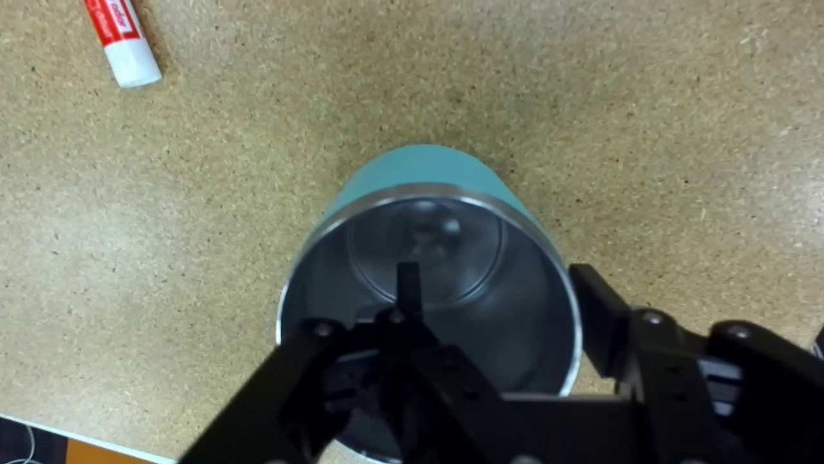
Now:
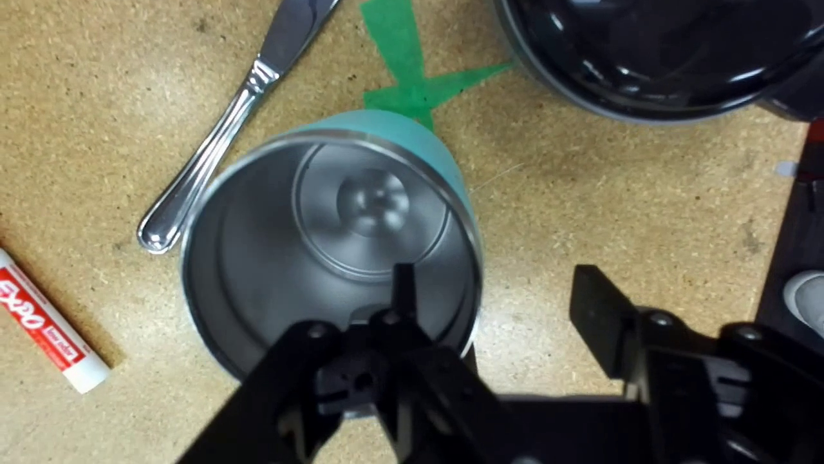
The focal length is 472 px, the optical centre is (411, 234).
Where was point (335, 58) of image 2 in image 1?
out of view
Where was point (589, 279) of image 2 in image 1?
on the gripper
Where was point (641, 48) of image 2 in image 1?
out of view
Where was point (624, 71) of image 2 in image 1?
out of view
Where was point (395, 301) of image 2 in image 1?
on the gripper
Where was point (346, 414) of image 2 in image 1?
on the gripper
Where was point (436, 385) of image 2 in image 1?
on the gripper
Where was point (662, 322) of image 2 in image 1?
on the gripper
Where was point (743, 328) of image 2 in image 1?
on the gripper
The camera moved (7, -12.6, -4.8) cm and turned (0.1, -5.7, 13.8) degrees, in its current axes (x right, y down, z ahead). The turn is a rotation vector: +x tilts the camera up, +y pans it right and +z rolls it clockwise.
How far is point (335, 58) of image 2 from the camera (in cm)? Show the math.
In image 1: out of view, so can't triangulate
Depth ≈ 23.4 cm
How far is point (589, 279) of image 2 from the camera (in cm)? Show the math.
In image 1: it moves with the camera, so can't triangulate
Depth ≈ 15.5 cm
